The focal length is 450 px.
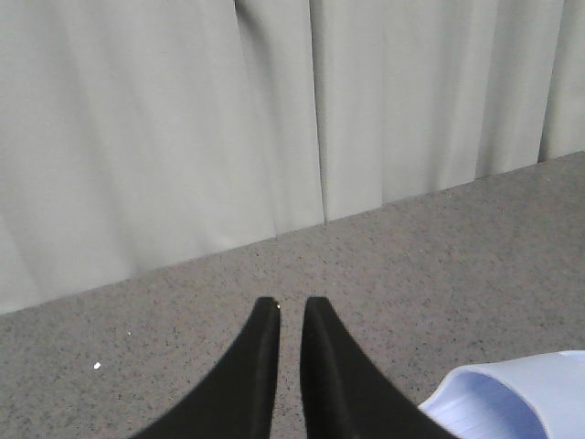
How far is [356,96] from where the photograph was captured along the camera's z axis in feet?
1.810

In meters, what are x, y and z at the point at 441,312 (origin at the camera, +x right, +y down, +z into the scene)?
(0.155, 0.116, 0.476)

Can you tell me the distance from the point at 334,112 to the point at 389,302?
0.232 m

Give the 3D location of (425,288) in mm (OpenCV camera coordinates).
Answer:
(148, 97, 507)

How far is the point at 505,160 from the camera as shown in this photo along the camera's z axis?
718 mm

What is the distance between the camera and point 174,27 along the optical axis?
1.452 ft

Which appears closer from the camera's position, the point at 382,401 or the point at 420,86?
the point at 382,401

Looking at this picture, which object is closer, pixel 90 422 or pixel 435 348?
pixel 90 422

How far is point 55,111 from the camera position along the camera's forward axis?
43.6 centimetres

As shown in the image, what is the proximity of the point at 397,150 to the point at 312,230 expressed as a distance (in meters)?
0.165

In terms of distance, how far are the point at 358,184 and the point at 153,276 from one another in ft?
0.955

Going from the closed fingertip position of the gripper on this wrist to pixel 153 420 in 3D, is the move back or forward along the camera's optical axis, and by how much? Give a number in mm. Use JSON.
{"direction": "forward", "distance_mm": 266}

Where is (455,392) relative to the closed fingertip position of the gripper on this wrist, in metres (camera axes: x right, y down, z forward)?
(0.123, 0.111, 0.226)

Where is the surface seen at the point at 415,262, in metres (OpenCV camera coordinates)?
(0.148, 0.073, 0.545)

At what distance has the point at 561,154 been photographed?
30.44 inches

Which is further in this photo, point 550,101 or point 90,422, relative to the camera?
point 550,101

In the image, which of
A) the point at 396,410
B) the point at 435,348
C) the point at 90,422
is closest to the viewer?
the point at 396,410

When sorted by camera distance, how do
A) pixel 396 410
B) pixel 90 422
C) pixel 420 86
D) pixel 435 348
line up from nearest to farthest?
pixel 396 410 → pixel 90 422 → pixel 435 348 → pixel 420 86

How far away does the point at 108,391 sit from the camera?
1.335 feet

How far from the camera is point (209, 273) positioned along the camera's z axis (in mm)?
539

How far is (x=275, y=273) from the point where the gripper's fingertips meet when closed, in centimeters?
42.3

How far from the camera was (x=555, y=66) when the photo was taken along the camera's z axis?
687mm

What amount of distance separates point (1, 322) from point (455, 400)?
17.96 inches

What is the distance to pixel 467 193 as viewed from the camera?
0.676 metres

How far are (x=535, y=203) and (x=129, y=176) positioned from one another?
54.7cm

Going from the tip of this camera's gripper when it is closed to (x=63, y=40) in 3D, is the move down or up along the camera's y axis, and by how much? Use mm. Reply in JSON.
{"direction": "up", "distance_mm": 180}

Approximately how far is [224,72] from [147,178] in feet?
0.476
